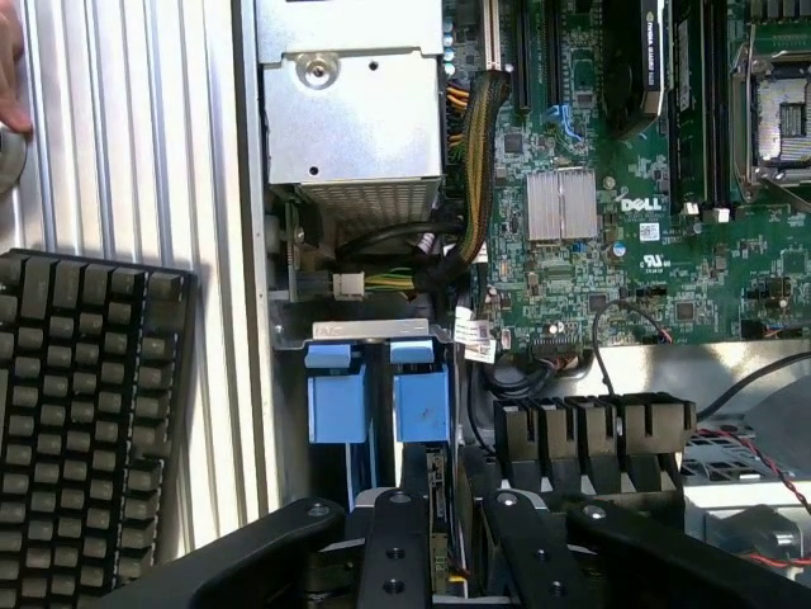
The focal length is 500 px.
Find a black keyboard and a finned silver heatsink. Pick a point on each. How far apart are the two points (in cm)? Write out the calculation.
Black keyboard: at (96, 333), depth: about 31.7 cm
Finned silver heatsink: at (561, 197), depth: about 31.8 cm
Offset across the image: about 31.0 cm
Depth offset = 31.8 - 31.7 = 0.1 cm
Distance = sqrt(offset across the image^2 + depth offset^2) = sqrt(31.0^2 + 0.1^2) = 31.0 cm
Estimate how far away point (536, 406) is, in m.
0.270
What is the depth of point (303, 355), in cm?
19.7
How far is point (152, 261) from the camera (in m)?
0.351
